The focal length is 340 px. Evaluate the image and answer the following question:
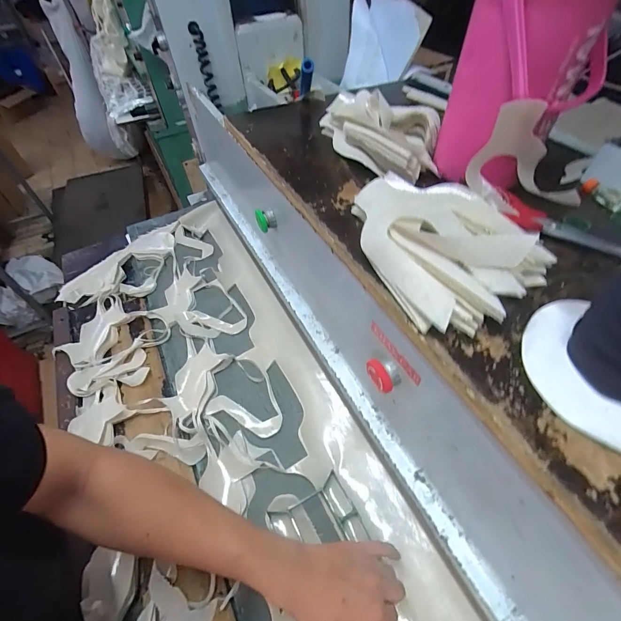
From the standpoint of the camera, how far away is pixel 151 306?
76.2 centimetres

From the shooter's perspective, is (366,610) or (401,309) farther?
(366,610)

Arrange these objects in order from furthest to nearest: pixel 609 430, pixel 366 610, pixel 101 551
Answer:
1. pixel 101 551
2. pixel 366 610
3. pixel 609 430

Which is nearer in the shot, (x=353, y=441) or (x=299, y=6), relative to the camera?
(x=353, y=441)

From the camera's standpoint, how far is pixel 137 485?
0.330m

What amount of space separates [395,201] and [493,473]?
40.8cm

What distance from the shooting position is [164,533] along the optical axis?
0.327 metres

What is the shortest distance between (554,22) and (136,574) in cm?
76.5

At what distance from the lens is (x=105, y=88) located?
211.5 centimetres

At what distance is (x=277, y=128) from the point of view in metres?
0.656

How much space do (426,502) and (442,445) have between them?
0.151m

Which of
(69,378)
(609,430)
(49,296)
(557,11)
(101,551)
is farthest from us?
(49,296)

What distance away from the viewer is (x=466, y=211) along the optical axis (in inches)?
13.15

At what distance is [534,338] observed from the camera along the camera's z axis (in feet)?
0.892

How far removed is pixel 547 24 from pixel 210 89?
0.777 metres

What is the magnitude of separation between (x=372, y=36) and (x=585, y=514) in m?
1.003

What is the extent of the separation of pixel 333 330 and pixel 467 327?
0.411m

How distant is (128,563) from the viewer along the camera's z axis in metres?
0.436

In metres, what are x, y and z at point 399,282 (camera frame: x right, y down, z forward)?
(0.077, -0.025, 0.291)

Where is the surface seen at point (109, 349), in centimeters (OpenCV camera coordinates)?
(-40.6, 7.8, 67.6)

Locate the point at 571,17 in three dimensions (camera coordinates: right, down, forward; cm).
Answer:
(22.5, -25.2, 28.8)

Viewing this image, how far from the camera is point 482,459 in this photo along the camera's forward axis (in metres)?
0.489

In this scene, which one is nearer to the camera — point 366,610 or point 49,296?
point 366,610
